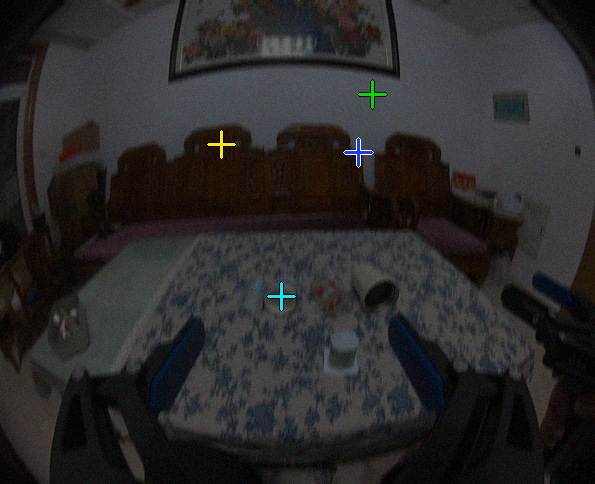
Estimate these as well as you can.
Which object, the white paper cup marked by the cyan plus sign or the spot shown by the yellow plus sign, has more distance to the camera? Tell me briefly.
I'd go with the spot shown by the yellow plus sign.
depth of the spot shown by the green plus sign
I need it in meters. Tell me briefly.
It's roughly 1.35 m from the lens.
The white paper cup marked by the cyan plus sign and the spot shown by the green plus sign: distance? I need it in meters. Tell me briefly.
Estimated: 1.67 m.
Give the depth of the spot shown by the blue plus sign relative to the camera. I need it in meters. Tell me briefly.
The camera is 1.51 m from the spot shown by the blue plus sign.
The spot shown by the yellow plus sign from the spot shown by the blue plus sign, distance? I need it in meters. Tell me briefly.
approx 0.99 m
